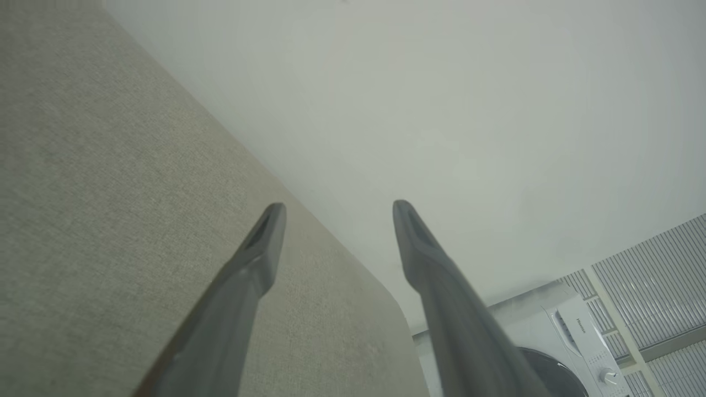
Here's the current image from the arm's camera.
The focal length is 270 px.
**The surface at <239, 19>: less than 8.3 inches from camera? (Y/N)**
N

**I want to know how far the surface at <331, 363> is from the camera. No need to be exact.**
12 inches

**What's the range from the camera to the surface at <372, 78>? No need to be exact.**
22 inches

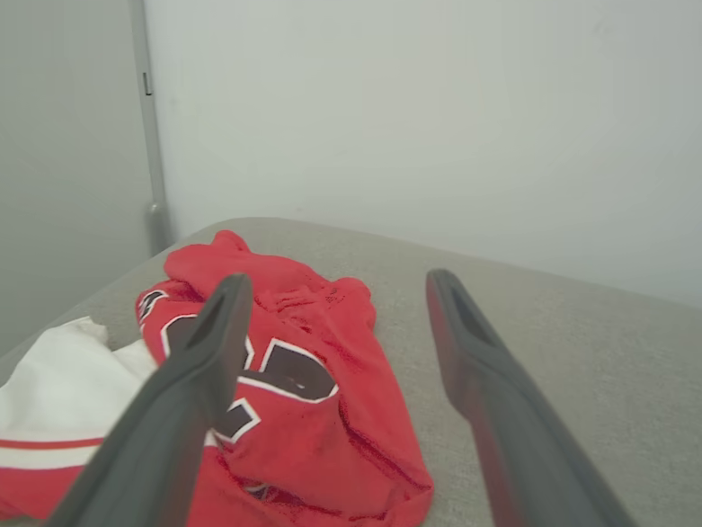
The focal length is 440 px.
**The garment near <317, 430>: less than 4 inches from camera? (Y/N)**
N

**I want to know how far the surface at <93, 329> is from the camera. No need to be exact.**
12 inches

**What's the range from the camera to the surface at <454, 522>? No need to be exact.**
9 inches

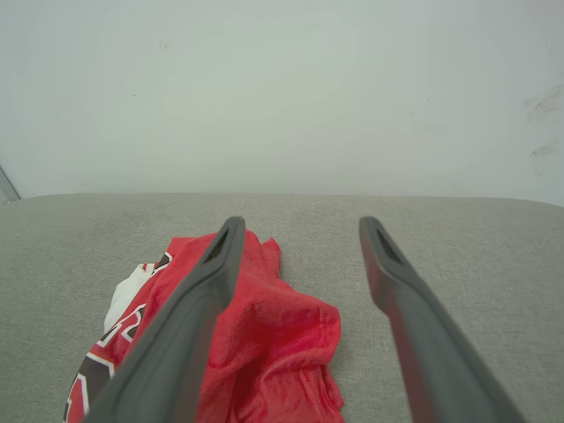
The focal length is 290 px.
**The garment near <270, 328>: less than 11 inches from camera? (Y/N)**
Y

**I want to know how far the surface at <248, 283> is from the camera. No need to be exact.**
8 inches

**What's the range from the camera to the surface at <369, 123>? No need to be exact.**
23 inches

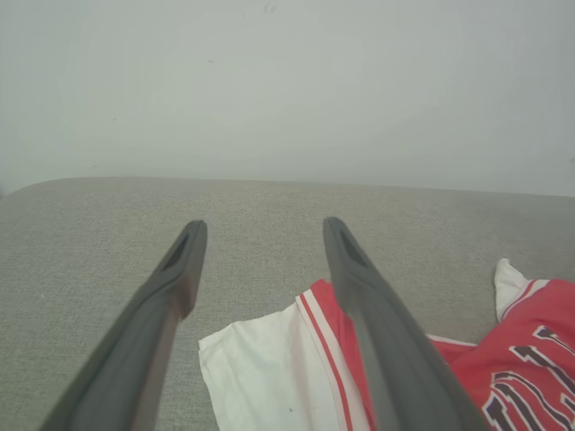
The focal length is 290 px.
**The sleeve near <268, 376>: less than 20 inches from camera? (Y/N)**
Y

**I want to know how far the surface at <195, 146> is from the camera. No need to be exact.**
25 inches

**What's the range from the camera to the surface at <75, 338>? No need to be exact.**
9 inches

